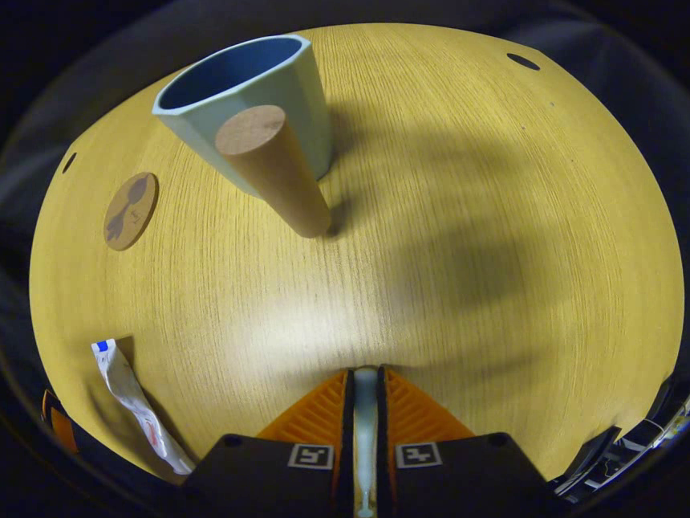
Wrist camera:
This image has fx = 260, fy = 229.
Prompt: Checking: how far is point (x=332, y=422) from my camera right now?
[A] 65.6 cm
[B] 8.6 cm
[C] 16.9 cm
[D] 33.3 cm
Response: B

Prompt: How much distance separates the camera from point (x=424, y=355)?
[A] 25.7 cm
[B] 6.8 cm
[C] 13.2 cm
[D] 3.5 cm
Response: C

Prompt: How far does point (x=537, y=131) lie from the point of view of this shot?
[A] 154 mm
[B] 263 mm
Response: A

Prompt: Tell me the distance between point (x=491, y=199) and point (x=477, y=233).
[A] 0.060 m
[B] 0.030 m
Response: B

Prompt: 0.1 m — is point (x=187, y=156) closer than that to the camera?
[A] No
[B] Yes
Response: A

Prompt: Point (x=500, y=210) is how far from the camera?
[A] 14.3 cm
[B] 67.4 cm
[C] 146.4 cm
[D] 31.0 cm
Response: A

